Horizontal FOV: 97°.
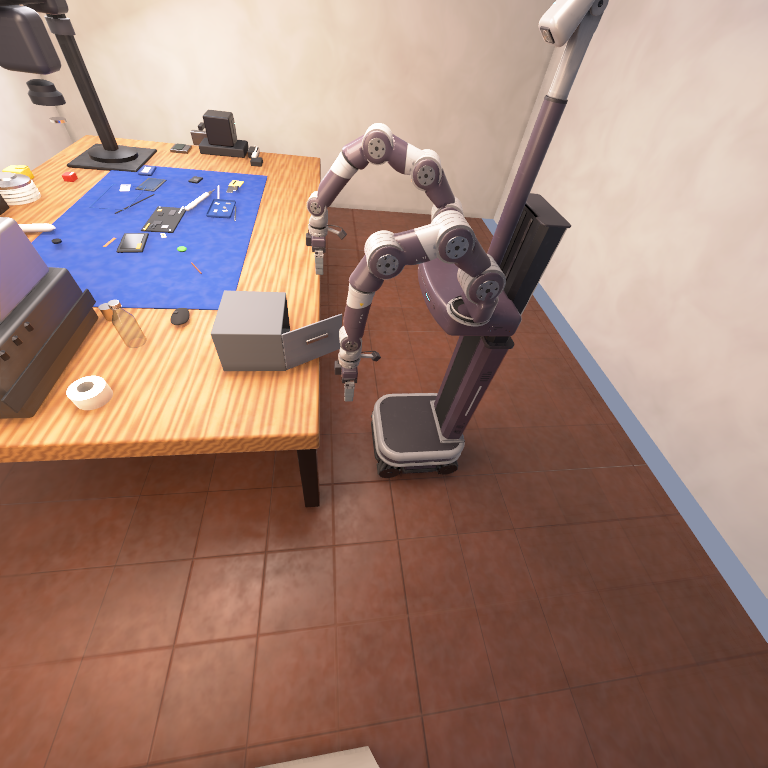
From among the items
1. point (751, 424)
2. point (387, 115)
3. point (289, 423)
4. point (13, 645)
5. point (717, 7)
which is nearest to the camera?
point (289, 423)

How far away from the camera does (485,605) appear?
1467 mm

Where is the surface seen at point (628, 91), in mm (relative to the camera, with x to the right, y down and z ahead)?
(1691, -2023, 2331)

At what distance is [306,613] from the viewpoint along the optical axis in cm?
137.3

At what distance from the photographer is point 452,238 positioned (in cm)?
74.9

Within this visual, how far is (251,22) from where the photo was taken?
2730 mm

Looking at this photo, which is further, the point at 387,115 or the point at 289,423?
the point at 387,115

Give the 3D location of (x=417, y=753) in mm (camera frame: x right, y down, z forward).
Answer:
(115, 1267, 1156)

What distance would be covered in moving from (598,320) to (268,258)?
2427 mm

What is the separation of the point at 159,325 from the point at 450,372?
48.47 inches

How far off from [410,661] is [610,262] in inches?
109.96

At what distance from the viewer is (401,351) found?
8.040 ft

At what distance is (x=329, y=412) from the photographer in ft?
6.652

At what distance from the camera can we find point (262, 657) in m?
1.269

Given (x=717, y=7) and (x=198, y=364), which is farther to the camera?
(x=717, y=7)

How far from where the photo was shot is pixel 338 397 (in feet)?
6.920

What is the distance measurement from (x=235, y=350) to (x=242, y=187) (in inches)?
65.44

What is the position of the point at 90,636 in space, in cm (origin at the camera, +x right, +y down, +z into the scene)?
(-108.8, 93.6, 124.9)

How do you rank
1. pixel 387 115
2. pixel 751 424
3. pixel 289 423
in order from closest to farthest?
1. pixel 289 423
2. pixel 751 424
3. pixel 387 115

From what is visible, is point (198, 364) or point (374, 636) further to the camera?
point (374, 636)

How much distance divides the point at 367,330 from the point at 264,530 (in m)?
1.534

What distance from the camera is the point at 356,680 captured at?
1258 millimetres

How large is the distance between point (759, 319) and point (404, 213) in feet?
10.914
